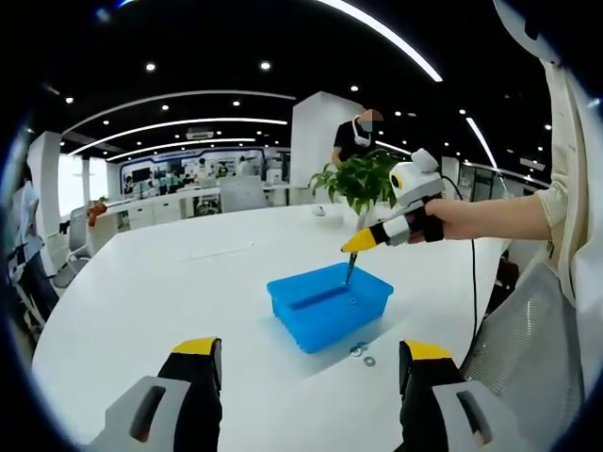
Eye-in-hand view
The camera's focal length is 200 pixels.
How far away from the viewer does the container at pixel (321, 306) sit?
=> The container at pixel (321, 306) sits about 0.325m away.
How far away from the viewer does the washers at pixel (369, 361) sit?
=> The washers at pixel (369, 361) sits about 0.218m away.
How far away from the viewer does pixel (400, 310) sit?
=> Pixel (400, 310) sits about 0.317m away.
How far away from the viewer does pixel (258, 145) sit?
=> Pixel (258, 145) sits about 4.731m away.
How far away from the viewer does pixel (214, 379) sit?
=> Pixel (214, 379) sits about 0.068m away.
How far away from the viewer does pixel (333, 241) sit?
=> Pixel (333, 241) sits about 0.644m away.
